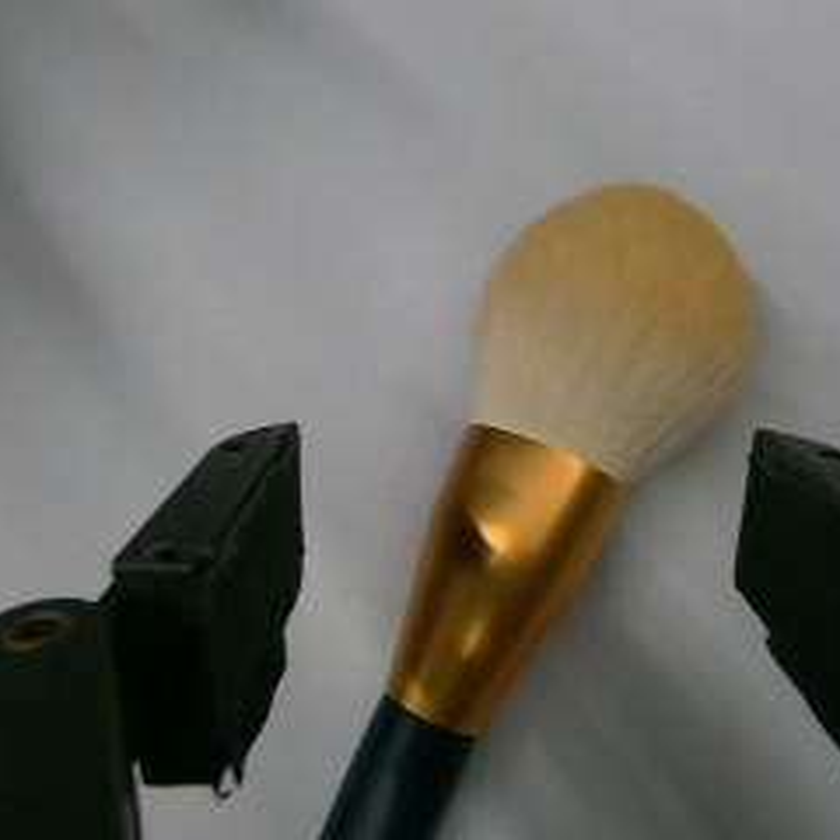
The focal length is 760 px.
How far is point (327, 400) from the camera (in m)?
0.159
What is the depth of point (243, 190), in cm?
17.9
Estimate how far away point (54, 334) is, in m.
0.175
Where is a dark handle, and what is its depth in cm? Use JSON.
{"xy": [407, 761], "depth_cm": 11.8}
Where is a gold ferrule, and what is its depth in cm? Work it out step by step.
Pixel: (526, 502)
Opposite edges: (434, 719), (550, 449)
Span in the image = √((550 - 434)² + (719 - 449)²) = 294 px
Actual span ≈ 4.7 cm
Depth = focal length · actual span / span in the image = 760 · 4.7 / 294 = 12.1 cm
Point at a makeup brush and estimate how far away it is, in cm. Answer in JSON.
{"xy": [610, 330], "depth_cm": 11.9}
